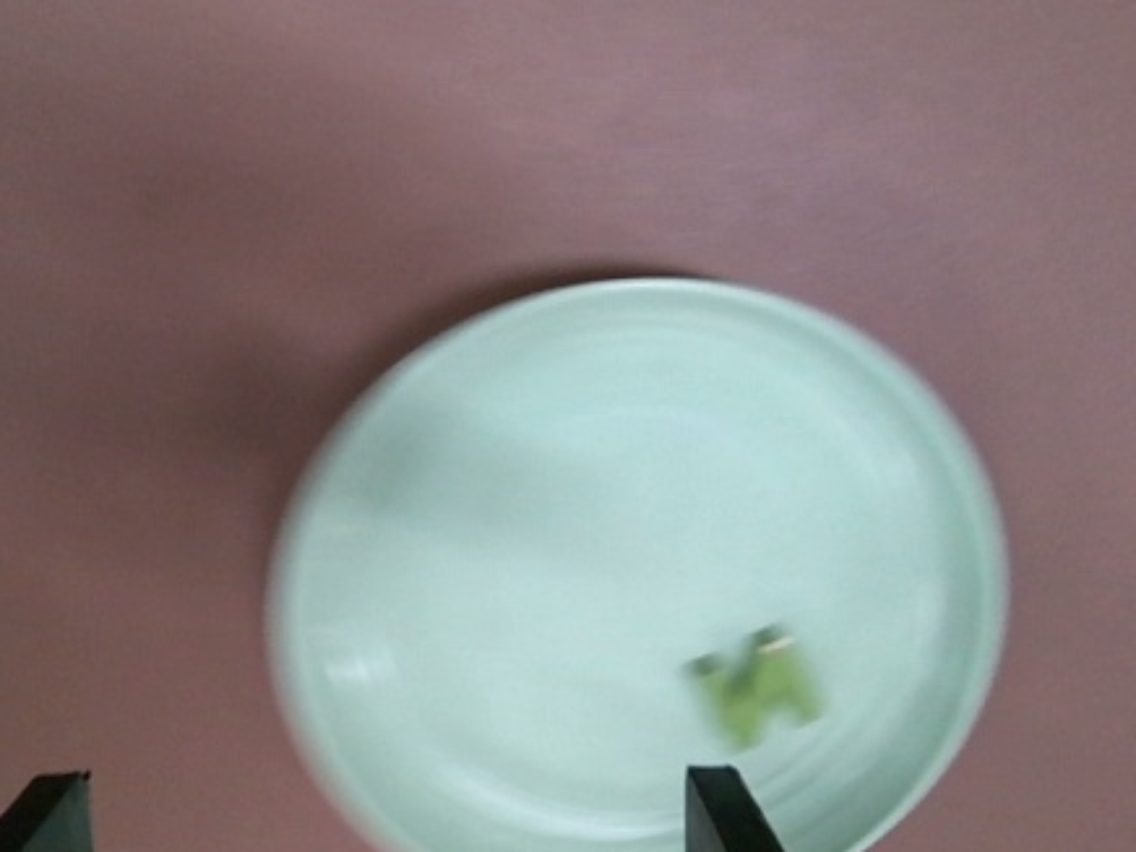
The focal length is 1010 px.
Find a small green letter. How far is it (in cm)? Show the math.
Location: (756, 681)
Opposite edges: (703, 713), (810, 664)
Apparent size = √((810 - 703)² + (713 - 664)²) = 118 px
Real size ≈ 3.5 cm
Distance from the camera = focal length · real size / apparent size = 1010 · 3.5 / 118 = 30.0 cm
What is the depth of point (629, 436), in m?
0.28
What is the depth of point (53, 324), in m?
0.28
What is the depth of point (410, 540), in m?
0.29
